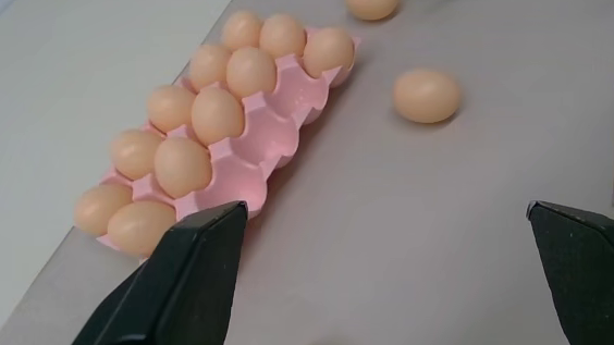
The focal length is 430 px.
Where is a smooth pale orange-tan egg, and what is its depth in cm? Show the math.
Location: (95, 207)
Edges: (81, 229), (117, 184)
Size in the image = √((117 − 81)² + (229 − 184)²) = 58 px
Real size ≈ 3.9 cm
Distance from the camera = focal length × real size / size in the image = 430 × 3.9 / 58 = 28.9 cm
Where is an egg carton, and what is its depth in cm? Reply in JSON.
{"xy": [243, 160], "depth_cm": 30.1}
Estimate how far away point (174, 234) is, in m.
0.075
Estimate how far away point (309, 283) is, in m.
0.270
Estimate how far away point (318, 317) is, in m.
0.258
